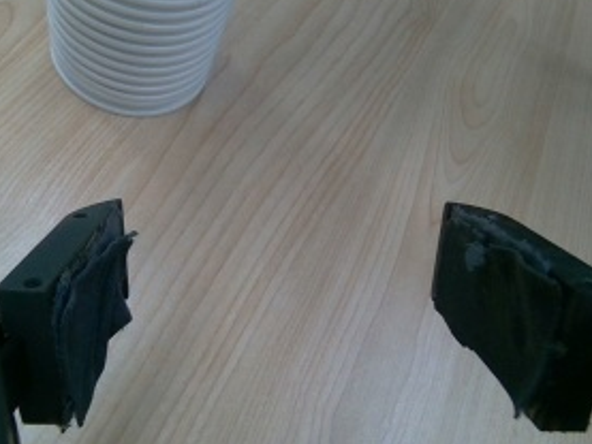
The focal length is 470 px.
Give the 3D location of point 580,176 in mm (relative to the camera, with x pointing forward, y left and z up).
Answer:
(295, -165, 27)

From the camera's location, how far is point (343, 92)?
0.821 feet

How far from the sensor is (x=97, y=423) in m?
0.14

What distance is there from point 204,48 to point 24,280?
0.465ft

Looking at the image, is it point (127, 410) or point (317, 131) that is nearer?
point (127, 410)

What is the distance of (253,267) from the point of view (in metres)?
0.19

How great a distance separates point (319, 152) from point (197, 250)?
0.265 ft

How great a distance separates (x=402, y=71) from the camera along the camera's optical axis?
0.906 ft

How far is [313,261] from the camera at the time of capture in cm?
19.9

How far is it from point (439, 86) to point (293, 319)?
174 millimetres

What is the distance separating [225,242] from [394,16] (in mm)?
197

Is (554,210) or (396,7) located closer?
(554,210)

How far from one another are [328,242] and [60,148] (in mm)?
118

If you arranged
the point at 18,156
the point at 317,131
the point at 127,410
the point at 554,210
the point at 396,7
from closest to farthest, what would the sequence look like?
the point at 127,410
the point at 18,156
the point at 317,131
the point at 554,210
the point at 396,7

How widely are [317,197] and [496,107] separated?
0.15 meters

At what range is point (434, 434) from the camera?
0.19 meters

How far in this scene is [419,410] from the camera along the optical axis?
0.618 feet

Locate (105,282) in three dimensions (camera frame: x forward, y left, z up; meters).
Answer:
(0.079, 0.034, -0.011)

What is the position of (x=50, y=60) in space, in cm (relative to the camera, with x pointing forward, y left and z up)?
(19.1, 10.8, 7.1)

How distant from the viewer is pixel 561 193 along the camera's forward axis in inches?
11.06

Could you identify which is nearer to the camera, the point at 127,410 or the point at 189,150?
the point at 127,410

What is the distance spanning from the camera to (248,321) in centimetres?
17.6

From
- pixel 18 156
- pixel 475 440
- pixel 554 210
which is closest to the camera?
pixel 18 156
